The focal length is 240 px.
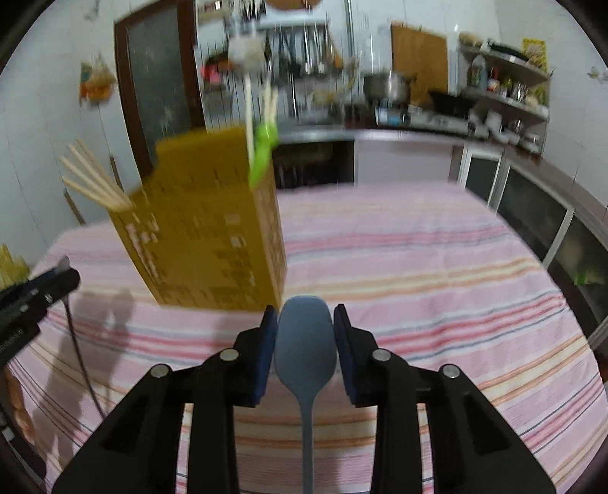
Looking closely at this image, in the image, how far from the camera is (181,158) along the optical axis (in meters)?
0.211

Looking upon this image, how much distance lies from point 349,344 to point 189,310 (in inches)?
8.28

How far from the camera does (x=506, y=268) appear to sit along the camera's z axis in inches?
8.75

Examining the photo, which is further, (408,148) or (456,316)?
(408,148)

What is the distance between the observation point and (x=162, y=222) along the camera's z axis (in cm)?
17.1

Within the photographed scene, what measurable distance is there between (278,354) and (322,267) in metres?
0.179

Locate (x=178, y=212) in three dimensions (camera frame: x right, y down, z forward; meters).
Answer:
(-0.098, -0.027, 0.165)

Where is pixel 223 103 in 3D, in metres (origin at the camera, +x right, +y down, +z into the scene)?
(-0.496, -0.888, 1.203)

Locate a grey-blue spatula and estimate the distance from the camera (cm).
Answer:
(305, 338), 10.2 cm

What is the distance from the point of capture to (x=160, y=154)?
204 mm

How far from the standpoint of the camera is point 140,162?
137.2cm

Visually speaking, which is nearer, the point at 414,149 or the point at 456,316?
the point at 456,316

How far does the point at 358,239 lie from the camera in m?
0.300

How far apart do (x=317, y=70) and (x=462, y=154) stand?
2.948 ft

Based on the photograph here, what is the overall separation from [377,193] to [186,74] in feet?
4.848

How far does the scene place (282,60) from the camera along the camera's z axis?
3.191 ft

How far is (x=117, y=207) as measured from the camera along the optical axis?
16.5cm

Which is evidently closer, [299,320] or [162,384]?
[162,384]
